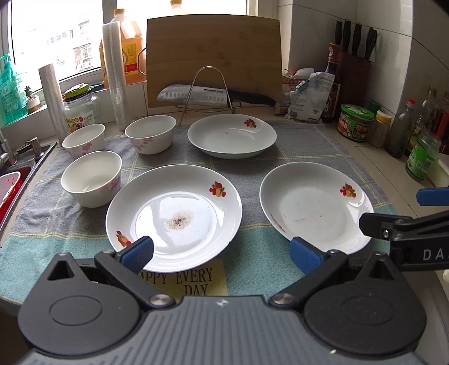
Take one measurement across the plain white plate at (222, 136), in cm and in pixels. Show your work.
Actual size ≈ 17.9 cm
Edge pixels: (187, 136), (276, 136)
Size in the image = 276 - 187 = 89 px
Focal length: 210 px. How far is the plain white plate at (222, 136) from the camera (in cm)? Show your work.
Distance from the camera = focal length × actual size / size in the image = 210 × 17.9 / 89 = 42.2 cm
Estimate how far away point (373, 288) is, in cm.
5.3
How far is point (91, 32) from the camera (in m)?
0.467
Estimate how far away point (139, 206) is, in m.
0.293
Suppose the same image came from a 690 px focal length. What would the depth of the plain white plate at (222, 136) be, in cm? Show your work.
Distance from the camera = focal length × actual size / size in the image = 690 × 17.9 / 89 = 138.8 cm
